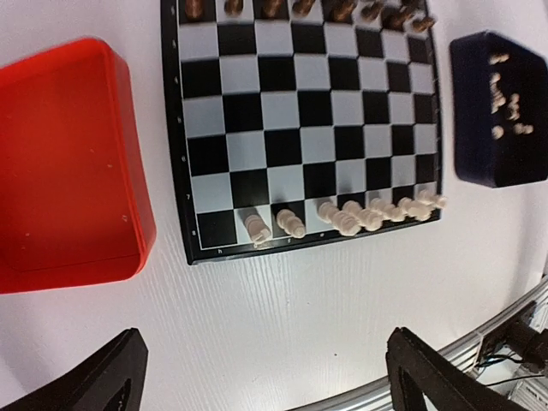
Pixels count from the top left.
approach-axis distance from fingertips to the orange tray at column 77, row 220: 14.0 cm
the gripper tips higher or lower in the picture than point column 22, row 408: Higher
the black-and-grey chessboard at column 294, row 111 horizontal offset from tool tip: Right by 2.3 cm
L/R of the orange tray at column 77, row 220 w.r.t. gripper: Left
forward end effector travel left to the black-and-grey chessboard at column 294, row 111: 18.7 cm
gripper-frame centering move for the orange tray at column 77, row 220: Left by 17.5 cm, then down by 2.8 cm
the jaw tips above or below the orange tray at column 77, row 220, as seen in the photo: Below
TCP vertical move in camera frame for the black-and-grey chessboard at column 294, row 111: Up
